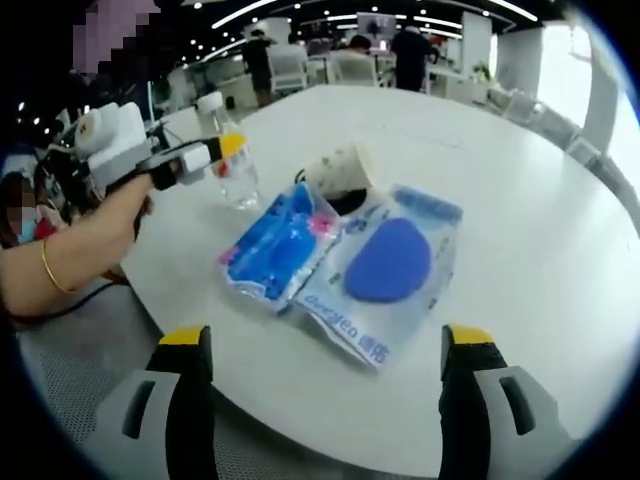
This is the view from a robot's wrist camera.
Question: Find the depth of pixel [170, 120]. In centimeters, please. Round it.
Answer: 133 centimeters

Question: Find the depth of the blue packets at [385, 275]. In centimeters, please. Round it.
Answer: 20 centimeters

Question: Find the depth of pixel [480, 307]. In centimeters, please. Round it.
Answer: 17 centimeters

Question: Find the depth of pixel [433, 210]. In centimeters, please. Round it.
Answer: 24 centimeters

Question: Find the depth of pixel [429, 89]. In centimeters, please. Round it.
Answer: 209 centimeters

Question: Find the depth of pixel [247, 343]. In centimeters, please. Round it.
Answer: 18 centimeters

